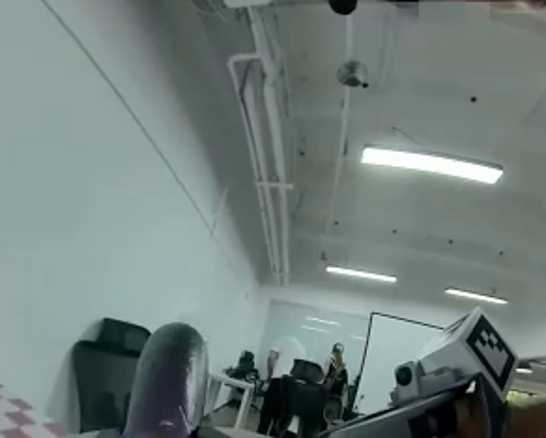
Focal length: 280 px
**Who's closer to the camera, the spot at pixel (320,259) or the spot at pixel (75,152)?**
spot at pixel (75,152)

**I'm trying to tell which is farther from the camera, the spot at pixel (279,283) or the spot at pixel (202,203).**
spot at pixel (279,283)

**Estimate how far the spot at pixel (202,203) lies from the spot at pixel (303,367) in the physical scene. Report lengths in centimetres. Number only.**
148

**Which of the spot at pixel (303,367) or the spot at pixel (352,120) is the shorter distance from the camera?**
spot at pixel (303,367)

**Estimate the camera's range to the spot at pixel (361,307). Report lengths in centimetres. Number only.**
413

